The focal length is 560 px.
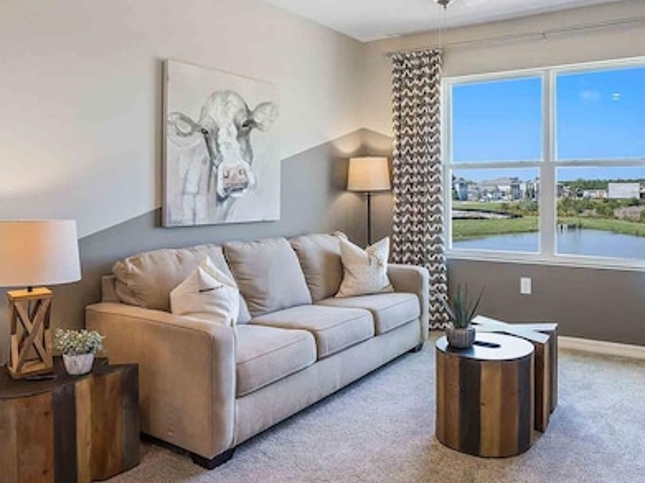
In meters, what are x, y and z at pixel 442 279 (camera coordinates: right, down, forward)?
(1.04, 0.33, 4.72)

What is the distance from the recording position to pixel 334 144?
4.89 m

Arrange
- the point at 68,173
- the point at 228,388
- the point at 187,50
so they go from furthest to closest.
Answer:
the point at 187,50, the point at 68,173, the point at 228,388

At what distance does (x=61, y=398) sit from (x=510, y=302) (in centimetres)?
333

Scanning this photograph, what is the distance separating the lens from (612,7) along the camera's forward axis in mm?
3841

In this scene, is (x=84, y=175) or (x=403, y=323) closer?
(x=84, y=175)

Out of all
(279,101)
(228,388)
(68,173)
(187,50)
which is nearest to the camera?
(228,388)

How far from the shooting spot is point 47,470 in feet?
7.50

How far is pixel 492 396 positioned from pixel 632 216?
2.31 meters

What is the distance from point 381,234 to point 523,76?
186 cm

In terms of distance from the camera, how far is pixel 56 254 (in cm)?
245

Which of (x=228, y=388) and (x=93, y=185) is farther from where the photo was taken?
(x=93, y=185)

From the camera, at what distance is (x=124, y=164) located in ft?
10.8

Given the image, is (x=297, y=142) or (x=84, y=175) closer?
(x=84, y=175)

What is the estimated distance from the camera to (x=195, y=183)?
12.0 ft

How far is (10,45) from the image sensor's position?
9.11 ft

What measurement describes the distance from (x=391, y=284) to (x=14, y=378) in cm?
249

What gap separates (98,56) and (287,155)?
1.61m

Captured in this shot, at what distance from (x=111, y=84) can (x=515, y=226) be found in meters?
3.12

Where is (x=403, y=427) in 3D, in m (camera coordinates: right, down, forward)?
(0.42, 0.96, 2.88)

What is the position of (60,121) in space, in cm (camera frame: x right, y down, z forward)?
(-131, -61, 298)

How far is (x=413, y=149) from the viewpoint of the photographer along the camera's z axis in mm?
4795

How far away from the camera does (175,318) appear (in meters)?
2.64
